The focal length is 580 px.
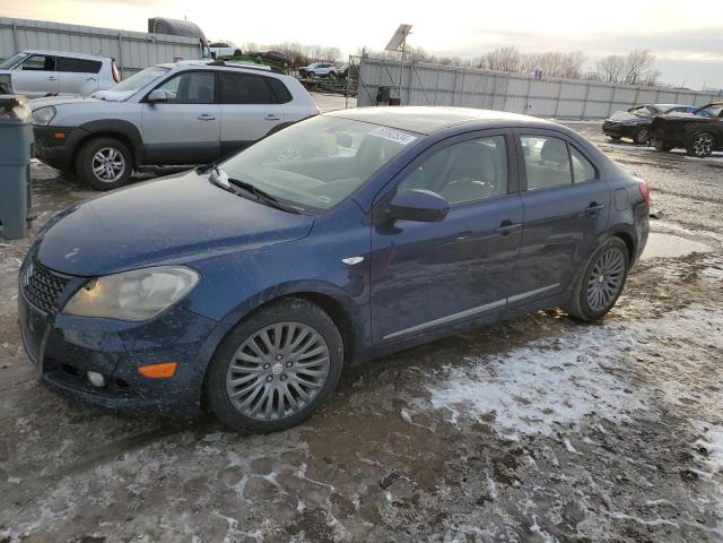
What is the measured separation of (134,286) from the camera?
2.55 m

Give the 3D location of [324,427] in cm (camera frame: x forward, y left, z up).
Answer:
(307, 19, -82)

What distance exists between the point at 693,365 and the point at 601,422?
1267 millimetres

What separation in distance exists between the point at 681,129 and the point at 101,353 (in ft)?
63.6

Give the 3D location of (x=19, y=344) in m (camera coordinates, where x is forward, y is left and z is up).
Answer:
(3.67, 2.15, -0.46)

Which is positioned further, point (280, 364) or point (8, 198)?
point (8, 198)

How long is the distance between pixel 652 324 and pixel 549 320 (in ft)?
2.86

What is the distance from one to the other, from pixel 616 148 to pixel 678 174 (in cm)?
565

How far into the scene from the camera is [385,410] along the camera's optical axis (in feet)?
10.7

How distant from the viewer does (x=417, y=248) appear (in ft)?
10.5

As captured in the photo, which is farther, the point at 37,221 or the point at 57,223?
the point at 37,221

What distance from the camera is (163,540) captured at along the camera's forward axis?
2.26m

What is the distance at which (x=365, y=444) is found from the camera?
2951mm

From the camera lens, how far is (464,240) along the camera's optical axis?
341cm

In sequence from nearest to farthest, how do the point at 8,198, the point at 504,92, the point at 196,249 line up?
1. the point at 196,249
2. the point at 8,198
3. the point at 504,92

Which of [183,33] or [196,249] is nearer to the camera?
[196,249]

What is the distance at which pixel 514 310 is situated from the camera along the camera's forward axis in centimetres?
394

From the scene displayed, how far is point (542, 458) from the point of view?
2947mm

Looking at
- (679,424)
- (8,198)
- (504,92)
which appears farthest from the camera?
(504,92)

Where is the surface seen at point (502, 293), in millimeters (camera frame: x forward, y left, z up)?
(3771, -912, -143)

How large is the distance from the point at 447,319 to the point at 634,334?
191 cm

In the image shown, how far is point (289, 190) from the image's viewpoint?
11.0ft

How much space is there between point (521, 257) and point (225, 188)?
1915 millimetres
